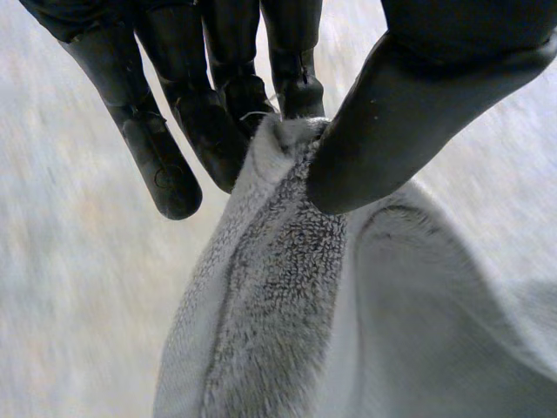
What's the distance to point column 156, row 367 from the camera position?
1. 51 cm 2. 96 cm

1

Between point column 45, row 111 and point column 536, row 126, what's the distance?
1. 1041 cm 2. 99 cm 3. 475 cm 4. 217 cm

2

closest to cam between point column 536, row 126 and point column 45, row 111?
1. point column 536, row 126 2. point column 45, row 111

2

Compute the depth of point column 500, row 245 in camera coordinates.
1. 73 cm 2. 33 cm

1

